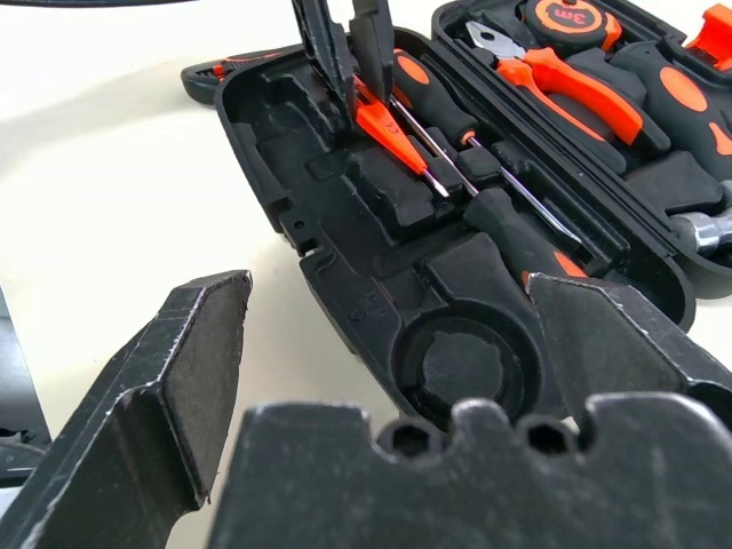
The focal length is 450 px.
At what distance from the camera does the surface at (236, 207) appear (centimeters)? about 25.4 centimeters
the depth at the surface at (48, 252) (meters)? about 0.237 meters
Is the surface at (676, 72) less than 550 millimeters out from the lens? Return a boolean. true
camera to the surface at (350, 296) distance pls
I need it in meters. about 0.193 meters
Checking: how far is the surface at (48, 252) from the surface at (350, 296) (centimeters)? about 16.8 centimeters
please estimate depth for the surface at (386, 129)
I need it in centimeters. about 24.0 centimeters
